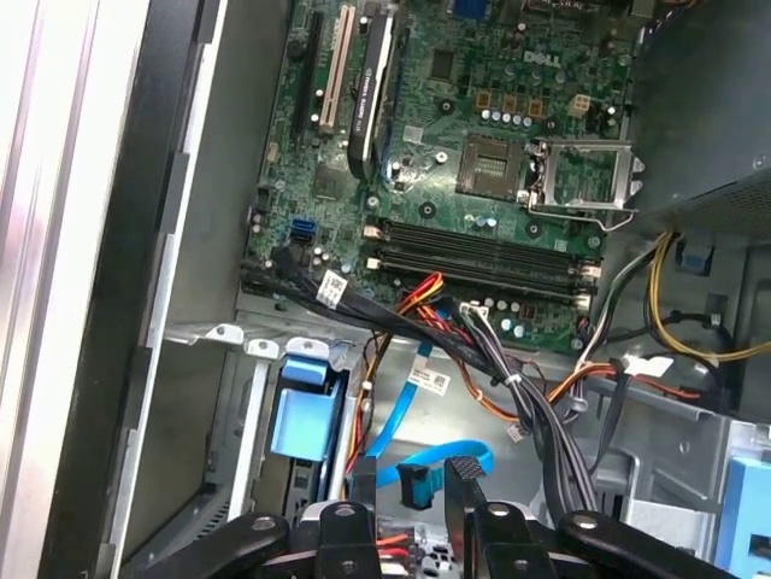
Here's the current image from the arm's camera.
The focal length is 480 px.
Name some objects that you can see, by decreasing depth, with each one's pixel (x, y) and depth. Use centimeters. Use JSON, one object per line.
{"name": "black cable bundle", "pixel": [676, 316], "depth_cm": 33.9}
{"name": "green motherboard", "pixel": [469, 83], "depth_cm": 33.8}
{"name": "black RAM slot", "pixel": [305, 94], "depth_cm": 33.4}
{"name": "metal CPU socket bracket", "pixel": [540, 198], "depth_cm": 33.3}
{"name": "black RAM slot", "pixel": [447, 244], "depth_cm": 32.7}
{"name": "black RAM slot", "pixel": [477, 275], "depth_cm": 32.5}
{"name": "yellow cable", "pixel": [661, 251], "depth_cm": 31.6}
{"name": "black cable bundle", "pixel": [354, 309], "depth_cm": 26.4}
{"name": "black cable bundle", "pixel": [569, 485], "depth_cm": 23.5}
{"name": "blue plastic latch", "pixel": [304, 420], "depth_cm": 19.3}
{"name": "blue plastic latch", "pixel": [295, 368], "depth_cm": 18.9}
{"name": "blue plastic latch", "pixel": [742, 550], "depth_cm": 17.6}

